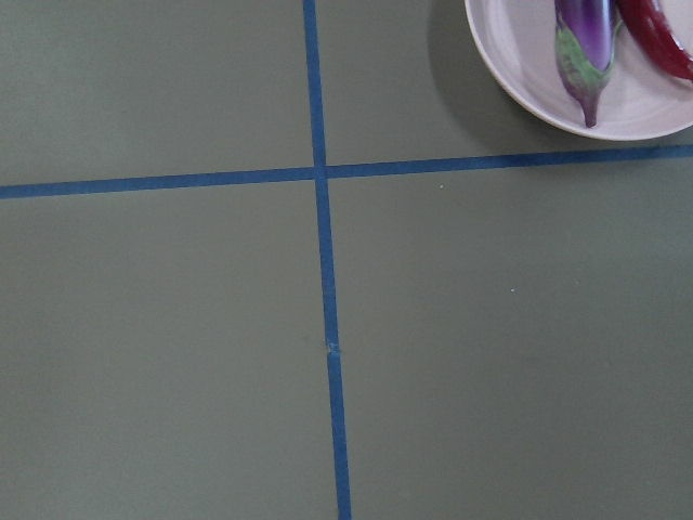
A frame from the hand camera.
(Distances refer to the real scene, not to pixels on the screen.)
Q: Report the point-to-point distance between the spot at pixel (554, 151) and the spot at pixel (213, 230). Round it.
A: 27 cm.
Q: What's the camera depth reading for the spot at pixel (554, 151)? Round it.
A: 39 cm.
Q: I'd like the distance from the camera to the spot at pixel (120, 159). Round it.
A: 39 cm.
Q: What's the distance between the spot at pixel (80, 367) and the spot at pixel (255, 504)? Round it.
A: 17 cm.
